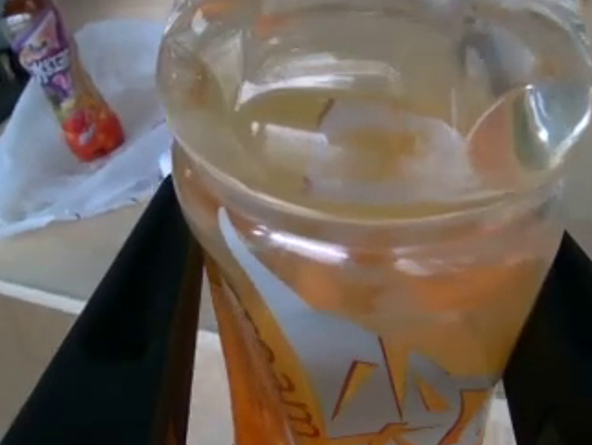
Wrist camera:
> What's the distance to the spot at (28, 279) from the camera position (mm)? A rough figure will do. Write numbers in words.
five hundred forty-three millimetres
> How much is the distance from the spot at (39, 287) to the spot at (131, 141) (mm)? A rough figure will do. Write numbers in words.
two hundred forty-two millimetres
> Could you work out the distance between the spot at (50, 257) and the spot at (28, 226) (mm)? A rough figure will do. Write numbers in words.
thirty-eight millimetres
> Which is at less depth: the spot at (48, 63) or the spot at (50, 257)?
the spot at (50, 257)
